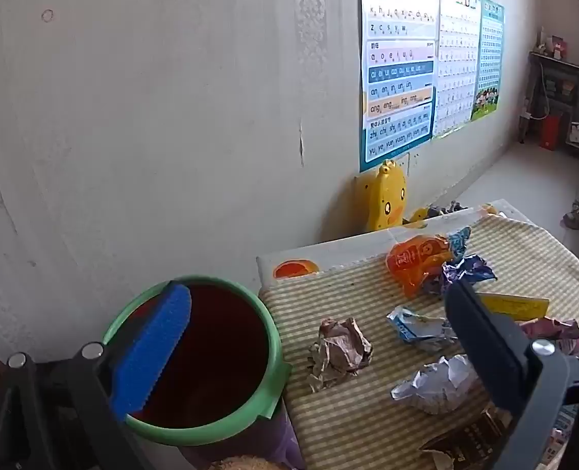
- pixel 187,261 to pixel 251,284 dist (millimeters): 198
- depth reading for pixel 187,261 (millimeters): 622
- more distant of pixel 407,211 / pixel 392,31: pixel 407,211
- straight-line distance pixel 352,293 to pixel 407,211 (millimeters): 767
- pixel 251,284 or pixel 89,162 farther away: pixel 251,284
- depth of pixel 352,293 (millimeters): 440
